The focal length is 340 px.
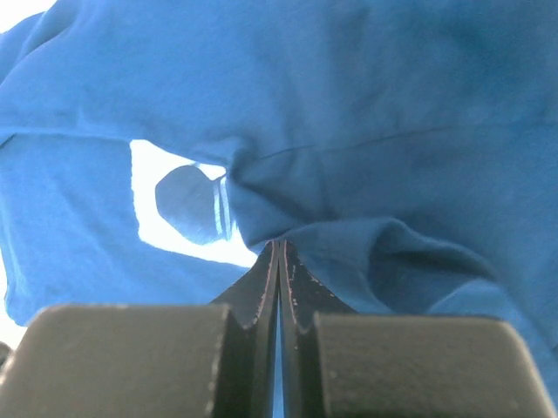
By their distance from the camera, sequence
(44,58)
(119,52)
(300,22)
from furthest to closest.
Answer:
1. (44,58)
2. (119,52)
3. (300,22)

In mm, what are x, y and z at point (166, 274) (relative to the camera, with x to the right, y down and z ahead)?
(-90, 48, 268)

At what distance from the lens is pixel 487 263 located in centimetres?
14.9

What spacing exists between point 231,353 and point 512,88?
147mm

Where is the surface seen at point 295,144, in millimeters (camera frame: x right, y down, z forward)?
(8, -37, 183)

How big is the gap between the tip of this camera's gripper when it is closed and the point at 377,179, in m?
0.061

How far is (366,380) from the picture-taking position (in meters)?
0.030

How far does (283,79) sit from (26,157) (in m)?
0.288

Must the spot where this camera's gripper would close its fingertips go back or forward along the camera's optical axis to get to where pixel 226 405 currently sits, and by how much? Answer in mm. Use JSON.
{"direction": "back", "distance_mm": 111}

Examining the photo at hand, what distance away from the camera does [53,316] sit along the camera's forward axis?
0.112 feet

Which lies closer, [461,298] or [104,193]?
[461,298]

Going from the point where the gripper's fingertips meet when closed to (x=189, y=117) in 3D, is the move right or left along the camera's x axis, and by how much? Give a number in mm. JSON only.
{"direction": "left", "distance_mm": 55}

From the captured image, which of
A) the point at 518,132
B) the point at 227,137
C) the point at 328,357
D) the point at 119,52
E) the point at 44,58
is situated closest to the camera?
the point at 328,357

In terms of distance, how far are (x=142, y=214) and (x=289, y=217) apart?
136mm

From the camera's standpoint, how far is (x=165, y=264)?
266mm

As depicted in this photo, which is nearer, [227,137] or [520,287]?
[520,287]

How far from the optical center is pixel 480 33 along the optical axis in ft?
0.429

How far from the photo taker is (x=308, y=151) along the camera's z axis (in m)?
0.178

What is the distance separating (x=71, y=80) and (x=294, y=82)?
7.66 inches

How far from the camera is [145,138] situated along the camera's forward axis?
0.765 ft

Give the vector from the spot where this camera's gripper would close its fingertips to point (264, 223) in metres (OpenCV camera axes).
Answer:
(-0.007, -0.012, 0.046)

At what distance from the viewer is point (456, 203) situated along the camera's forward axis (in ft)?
0.495

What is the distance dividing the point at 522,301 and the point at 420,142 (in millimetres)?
83

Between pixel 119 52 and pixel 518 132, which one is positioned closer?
pixel 518 132

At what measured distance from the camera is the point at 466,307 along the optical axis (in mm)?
154

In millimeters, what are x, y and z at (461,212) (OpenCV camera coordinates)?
(81, 0, 150)

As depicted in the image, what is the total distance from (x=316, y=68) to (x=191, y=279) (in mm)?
173
